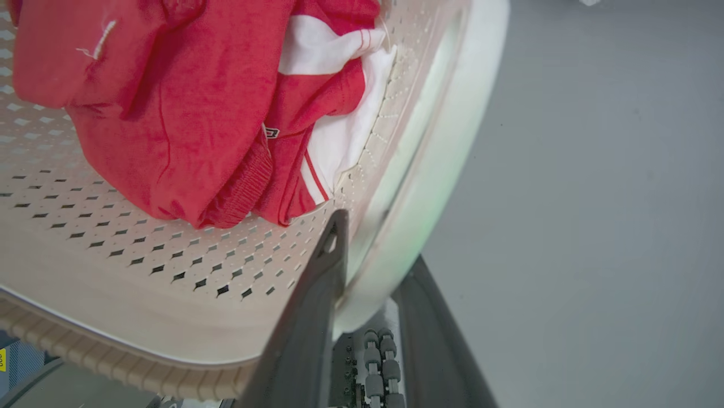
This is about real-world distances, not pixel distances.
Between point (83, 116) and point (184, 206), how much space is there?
9.1 cm

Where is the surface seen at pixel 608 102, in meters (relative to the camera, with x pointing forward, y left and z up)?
(0.403, -0.373, 0.148)

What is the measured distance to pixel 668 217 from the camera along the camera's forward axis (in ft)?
1.37

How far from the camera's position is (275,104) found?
0.20m

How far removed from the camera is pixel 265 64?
0.18 m

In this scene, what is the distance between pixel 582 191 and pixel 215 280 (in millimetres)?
501

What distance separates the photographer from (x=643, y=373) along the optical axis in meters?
0.42

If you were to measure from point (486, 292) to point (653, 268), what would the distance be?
10.92 inches

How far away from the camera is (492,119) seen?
408mm

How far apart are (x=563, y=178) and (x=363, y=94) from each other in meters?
0.37

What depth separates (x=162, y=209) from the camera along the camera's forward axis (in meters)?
0.19

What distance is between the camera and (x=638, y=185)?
41.7cm

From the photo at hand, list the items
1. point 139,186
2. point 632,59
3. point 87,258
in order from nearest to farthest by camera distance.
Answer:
point 87,258 → point 139,186 → point 632,59

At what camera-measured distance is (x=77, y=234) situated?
0.16 meters

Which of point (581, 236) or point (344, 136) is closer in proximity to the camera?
point (344, 136)

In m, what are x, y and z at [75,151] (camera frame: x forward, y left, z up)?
(0.195, 0.208, 0.037)

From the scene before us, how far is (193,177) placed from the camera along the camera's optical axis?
0.18 metres

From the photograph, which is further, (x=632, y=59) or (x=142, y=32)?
(x=632, y=59)

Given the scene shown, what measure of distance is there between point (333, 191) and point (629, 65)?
49.8 centimetres

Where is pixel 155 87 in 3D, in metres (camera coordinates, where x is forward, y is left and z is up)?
(0.178, 0.133, 0.074)

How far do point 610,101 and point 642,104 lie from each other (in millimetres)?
54

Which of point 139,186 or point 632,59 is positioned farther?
point 632,59

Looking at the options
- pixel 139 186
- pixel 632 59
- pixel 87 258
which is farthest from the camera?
pixel 632 59
